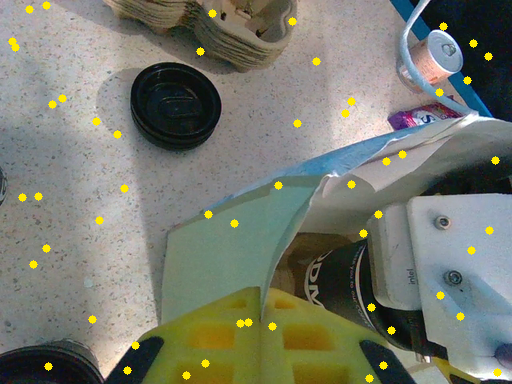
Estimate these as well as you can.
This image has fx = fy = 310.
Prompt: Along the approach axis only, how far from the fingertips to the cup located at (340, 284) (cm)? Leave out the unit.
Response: 10.9

